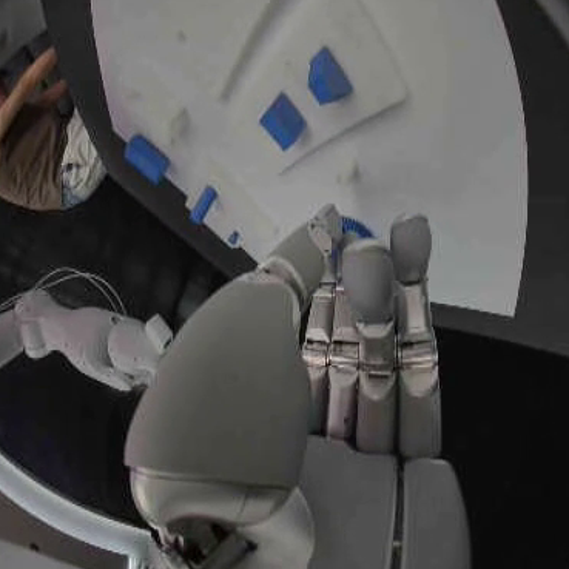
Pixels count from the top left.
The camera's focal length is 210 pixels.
What is the distance between the camera and pixel column 309, row 201? Tell me briefly. 0.185 metres from the camera.
What is the depth value of pixel column 241, row 190? Tell me briefly. 0.224 metres.
How far is pixel column 309, row 196 away from pixel column 343, row 193? Tell me briefly. Just about 0.035 metres.
distance camera pixel column 287, row 185
Answer in a sentence. The depth is 0.183 metres.
Pick the farther one: pixel column 344, row 113 or pixel column 343, row 193. Answer in a sentence. Pixel column 343, row 193, it's more distant.
